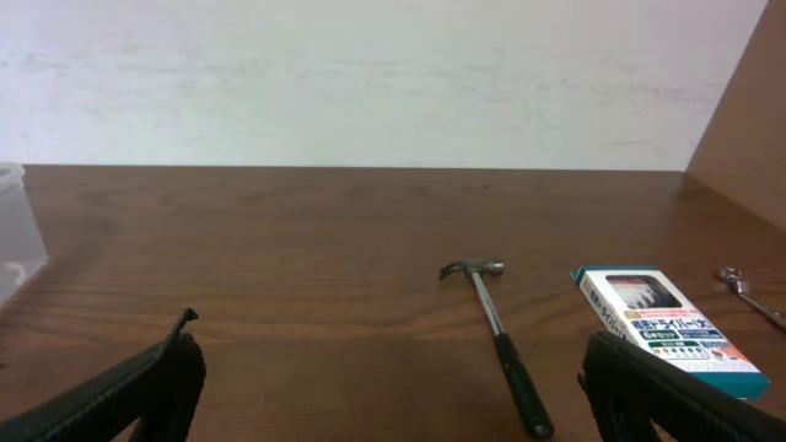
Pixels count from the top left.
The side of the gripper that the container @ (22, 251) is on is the left.
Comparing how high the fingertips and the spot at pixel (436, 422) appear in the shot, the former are higher.
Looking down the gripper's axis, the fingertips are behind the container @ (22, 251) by 232 mm.
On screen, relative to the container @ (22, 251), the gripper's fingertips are lower.
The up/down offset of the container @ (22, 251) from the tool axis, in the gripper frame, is 100 mm down.
